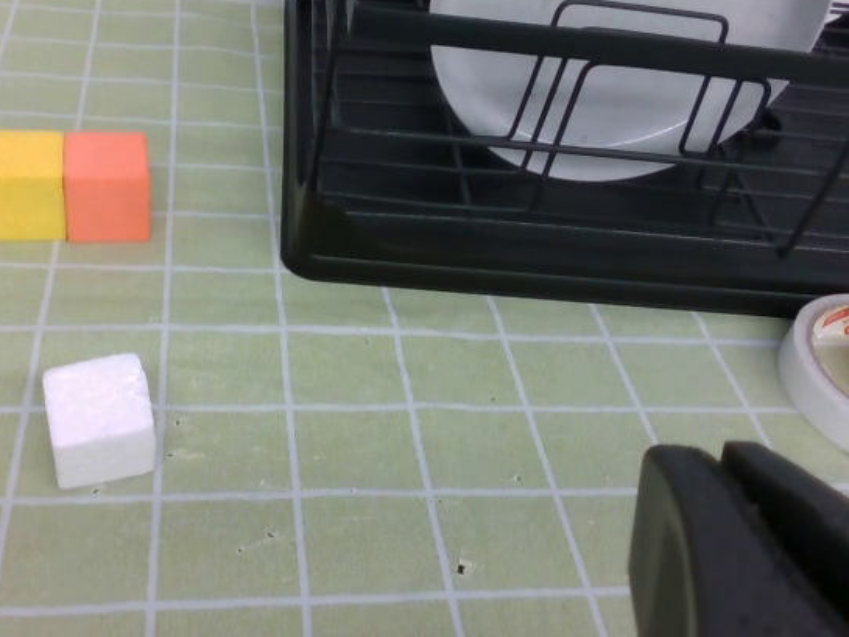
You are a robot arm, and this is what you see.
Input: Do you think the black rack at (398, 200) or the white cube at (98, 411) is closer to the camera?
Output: The white cube
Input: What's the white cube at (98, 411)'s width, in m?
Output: Approx. 0.04 m
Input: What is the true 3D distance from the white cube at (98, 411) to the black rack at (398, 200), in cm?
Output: Approx. 18 cm
